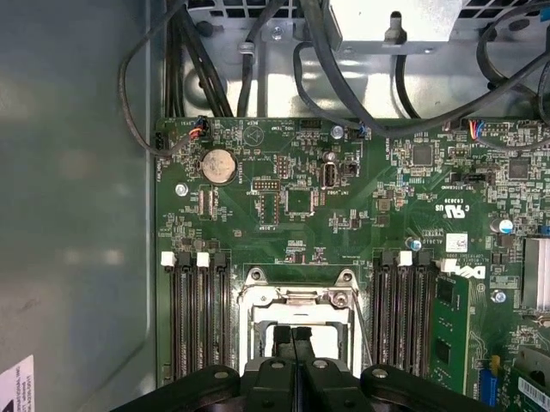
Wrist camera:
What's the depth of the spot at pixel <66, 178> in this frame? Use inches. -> 5.1 inches
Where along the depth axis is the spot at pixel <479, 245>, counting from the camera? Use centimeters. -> 20.7 centimeters
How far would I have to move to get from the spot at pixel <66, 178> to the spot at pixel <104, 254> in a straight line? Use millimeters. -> 43 millimeters
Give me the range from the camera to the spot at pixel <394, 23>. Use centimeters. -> 12.3 centimeters
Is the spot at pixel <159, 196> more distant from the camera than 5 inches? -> yes
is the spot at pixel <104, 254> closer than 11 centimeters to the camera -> no
